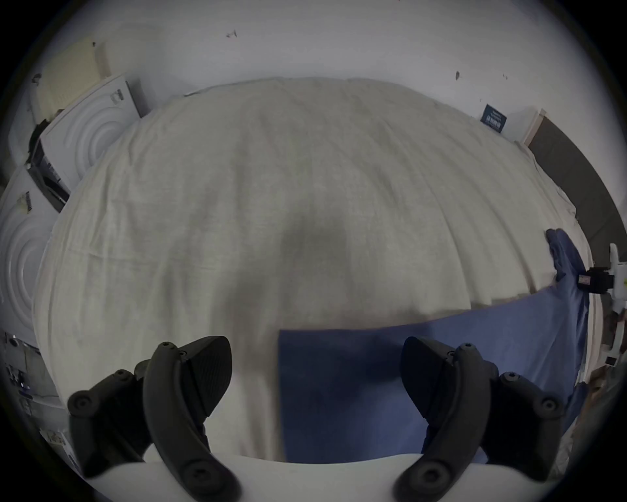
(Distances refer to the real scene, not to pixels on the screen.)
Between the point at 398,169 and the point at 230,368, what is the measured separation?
23.9cm

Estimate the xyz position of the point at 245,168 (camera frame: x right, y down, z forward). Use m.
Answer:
(-0.075, -0.091, 0.182)

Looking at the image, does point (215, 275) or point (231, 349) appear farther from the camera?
point (215, 275)

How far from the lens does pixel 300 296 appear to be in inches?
4.78

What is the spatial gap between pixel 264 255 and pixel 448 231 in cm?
17.1

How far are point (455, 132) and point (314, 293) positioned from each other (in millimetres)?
494

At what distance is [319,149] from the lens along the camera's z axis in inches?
7.85

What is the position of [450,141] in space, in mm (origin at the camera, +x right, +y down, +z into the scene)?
(270, -217, 260)

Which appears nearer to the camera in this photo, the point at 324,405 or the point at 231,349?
the point at 324,405

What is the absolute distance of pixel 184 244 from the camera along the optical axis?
138 millimetres

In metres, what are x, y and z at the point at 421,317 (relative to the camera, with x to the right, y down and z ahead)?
(0.078, 0.048, 0.115)

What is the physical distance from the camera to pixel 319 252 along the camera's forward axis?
0.448ft

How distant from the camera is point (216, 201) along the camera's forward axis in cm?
15.9

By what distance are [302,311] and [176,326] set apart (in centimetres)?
9.8

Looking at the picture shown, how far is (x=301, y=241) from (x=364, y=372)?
10.1cm

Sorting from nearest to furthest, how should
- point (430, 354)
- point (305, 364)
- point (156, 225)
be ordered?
point (430, 354) → point (305, 364) → point (156, 225)

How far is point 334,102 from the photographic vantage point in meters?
0.31

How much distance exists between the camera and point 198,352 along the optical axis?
6.0 centimetres

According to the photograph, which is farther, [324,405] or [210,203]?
[210,203]

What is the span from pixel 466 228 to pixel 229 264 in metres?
0.23

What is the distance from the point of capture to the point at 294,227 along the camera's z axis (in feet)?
0.48

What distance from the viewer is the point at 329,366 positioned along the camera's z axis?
9.3 centimetres

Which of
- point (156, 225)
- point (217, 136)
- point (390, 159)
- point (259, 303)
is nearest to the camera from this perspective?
point (259, 303)
